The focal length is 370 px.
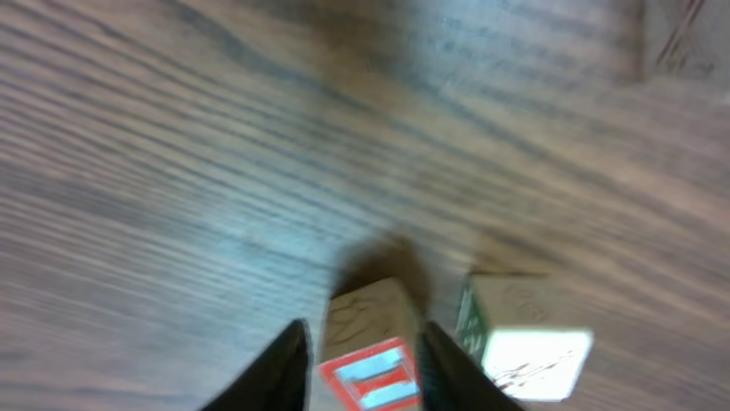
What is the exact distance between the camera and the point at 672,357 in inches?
5.96

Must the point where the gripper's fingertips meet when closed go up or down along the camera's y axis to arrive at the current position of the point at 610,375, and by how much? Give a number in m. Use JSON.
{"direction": "down", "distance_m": 0.038}

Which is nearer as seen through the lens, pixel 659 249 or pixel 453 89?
pixel 453 89

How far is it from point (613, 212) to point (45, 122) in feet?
0.610

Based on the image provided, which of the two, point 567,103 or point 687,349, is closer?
point 567,103

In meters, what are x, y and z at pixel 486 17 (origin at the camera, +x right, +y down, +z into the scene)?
(0.034, -0.050, 0.099)

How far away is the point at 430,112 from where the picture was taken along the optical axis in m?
0.111

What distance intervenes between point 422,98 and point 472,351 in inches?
3.29

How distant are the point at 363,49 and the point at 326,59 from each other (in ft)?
0.035

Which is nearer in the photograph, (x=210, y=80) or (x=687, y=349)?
(x=210, y=80)

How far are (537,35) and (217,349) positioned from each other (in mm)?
162

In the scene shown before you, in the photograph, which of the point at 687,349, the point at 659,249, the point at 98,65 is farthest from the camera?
the point at 687,349

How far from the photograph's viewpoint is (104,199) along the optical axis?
126mm

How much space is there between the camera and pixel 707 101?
10.7 centimetres

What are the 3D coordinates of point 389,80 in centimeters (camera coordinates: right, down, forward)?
(0.8, -3.6, 10.7)

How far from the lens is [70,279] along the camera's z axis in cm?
14.1

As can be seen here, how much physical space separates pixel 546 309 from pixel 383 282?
0.179 ft

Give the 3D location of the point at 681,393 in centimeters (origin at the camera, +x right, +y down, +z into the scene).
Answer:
(13.9, 8.2, 16.0)

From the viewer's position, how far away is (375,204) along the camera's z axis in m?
0.124

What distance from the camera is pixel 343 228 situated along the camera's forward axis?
128 millimetres

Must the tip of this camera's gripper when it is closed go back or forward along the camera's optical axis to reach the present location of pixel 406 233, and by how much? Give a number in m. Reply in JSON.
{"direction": "forward", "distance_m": 0.034}

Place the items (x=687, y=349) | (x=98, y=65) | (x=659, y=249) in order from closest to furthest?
(x=98, y=65) → (x=659, y=249) → (x=687, y=349)

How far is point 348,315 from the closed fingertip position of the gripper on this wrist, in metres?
0.032

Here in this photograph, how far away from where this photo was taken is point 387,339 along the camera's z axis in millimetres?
111

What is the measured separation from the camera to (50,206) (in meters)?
0.127

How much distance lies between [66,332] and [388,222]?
143 millimetres

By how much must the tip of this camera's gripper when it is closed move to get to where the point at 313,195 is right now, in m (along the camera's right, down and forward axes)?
(-0.016, -0.038, 0.028)
